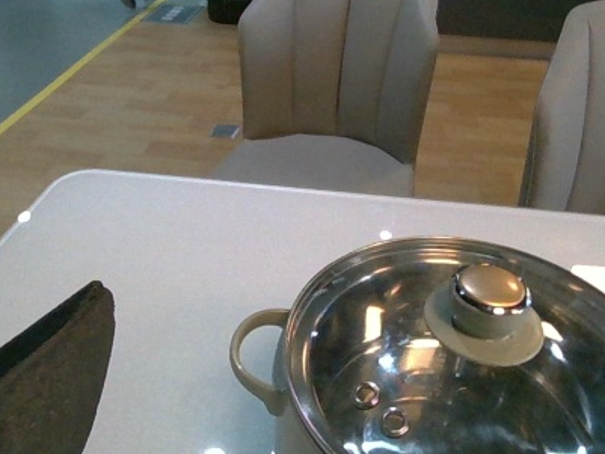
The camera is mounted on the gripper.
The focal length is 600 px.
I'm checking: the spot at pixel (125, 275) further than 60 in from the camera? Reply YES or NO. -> NO.
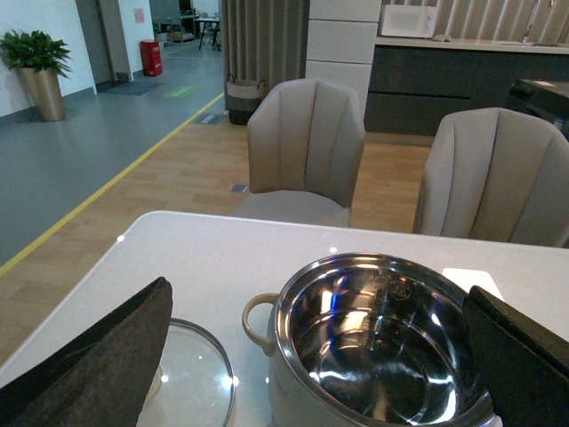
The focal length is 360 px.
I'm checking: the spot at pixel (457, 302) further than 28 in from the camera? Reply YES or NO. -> NO.
